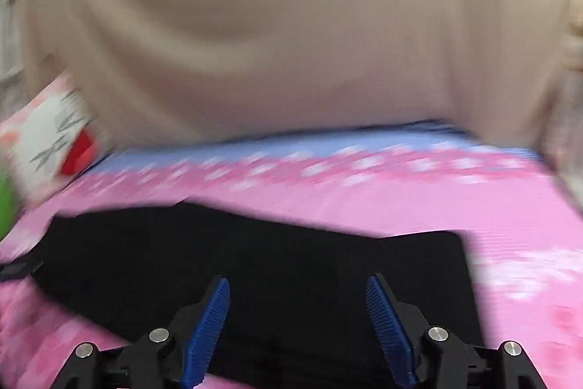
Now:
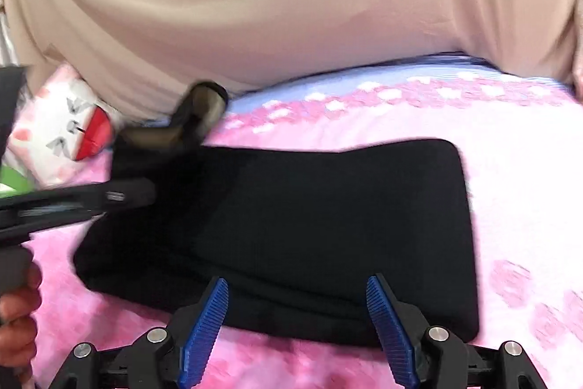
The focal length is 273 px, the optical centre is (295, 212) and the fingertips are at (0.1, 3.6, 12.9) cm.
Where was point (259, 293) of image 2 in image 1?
[249, 335]
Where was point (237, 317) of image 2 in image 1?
[223, 362]
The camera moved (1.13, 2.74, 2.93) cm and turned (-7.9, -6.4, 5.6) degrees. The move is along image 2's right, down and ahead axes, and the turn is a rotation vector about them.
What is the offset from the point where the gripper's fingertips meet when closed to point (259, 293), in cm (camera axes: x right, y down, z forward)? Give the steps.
Match in image 1: (249, 335)
Lens distortion: too large to triangulate
Estimated depth ≈ 17.6 cm
Right of the camera ≈ -2.4 cm
Down from the camera ≈ 5.4 cm
Offset = (right, down, depth) − fingertips = (-2.4, 5.4, 17.6) − (0.1, 3.6, 12.9) = (-2.5, 1.8, 4.7) cm
Is that point where the fingertips would close? no
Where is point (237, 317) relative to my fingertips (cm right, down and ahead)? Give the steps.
Match in image 1: (223, 362)
Lens distortion: too large to triangulate
Estimated depth ≈ 17.4 cm
Right of the camera ≈ -4.0 cm
Down from the camera ≈ 7.2 cm
Offset = (right, down, depth) − fingertips = (-4.0, 7.2, 17.4) − (0.1, 3.6, 12.9) = (-4.1, 3.6, 4.5) cm
Is that point where the fingertips would close? no
